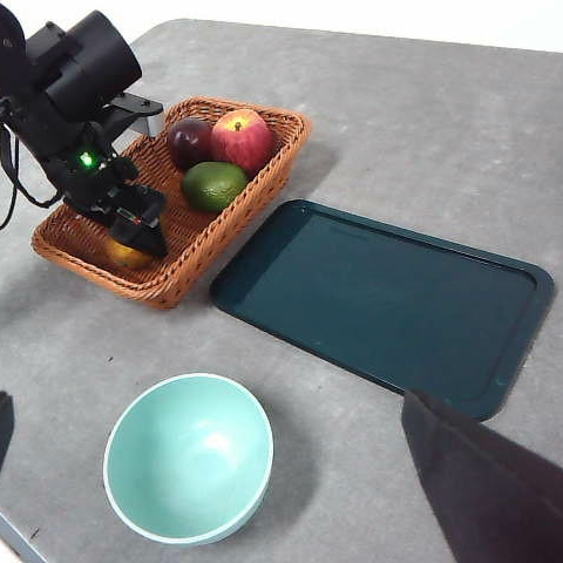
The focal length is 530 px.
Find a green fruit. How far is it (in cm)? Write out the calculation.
Position in the image: (214, 185)
Opposite edges: (190, 204), (233, 164)
Size in pixels = sqrt((233 - 190)^2 + (204 - 164)^2) = 59 px
Actual size ≈ 6.2 cm
Depth = focal length * actual size / size in pixels = 530 * 6.2 / 59 = 55.7 cm
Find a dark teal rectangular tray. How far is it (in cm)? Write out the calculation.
Position in the image: (386, 303)
Opposite edges: (239, 250), (529, 351)
Size in pixels = sqrt((529 - 239)^2 + (351 - 250)^2) = 307 px
Actual size ≈ 27.1 cm
Depth = focal length * actual size / size in pixels = 530 * 27.1 / 307 = 46.8 cm
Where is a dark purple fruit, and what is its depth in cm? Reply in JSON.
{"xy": [190, 143], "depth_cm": 59.9}
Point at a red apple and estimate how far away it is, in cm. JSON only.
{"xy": [241, 138], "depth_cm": 56.1}
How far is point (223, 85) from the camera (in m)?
0.80
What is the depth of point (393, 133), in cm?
62.5
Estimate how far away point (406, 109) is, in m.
0.65
